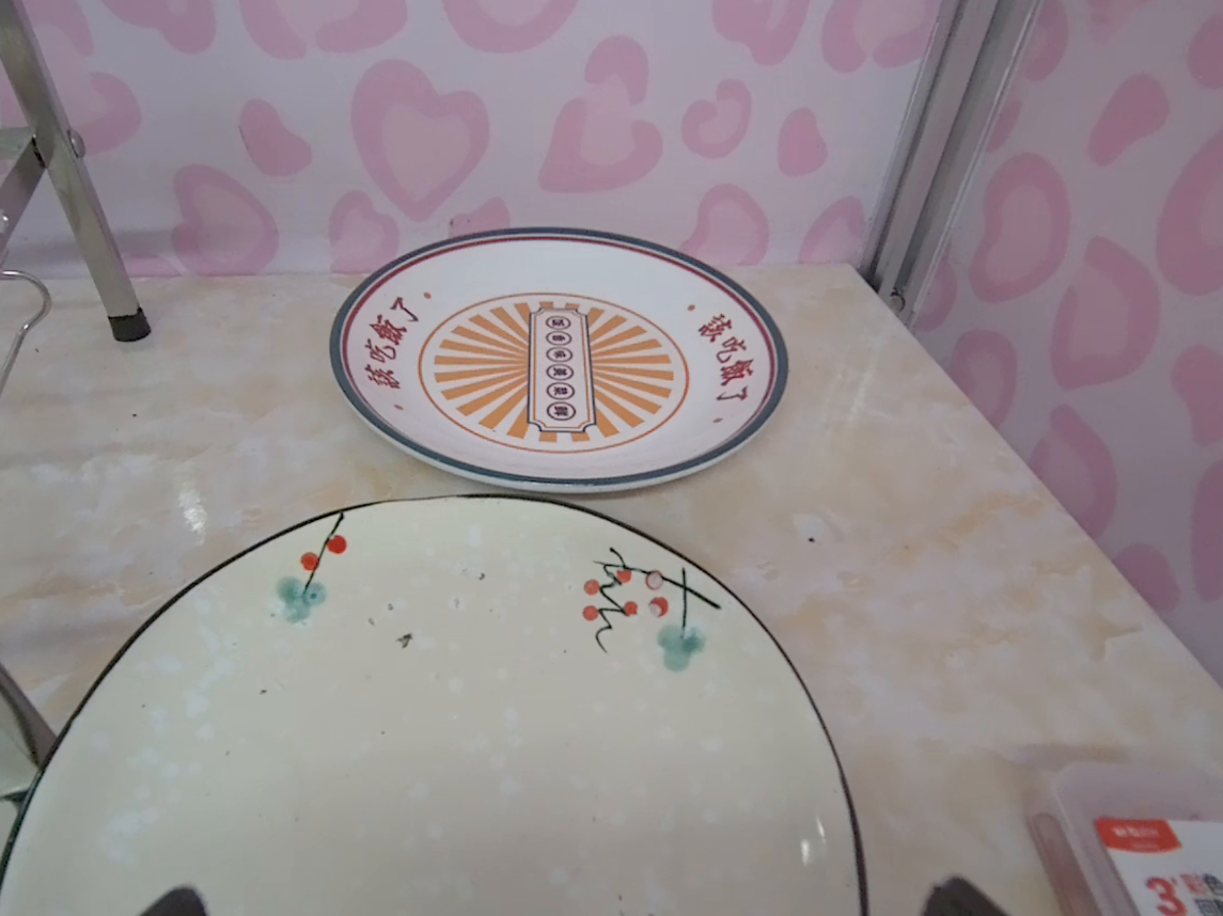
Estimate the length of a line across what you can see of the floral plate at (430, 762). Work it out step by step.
Physical size ≈ 19.9 cm
Opposite edges: (20, 825), (857, 825)
Size in the image = 857 - 20 = 837 px
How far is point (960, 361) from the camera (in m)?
0.434
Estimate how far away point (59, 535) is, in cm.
25.4
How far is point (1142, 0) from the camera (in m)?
0.313
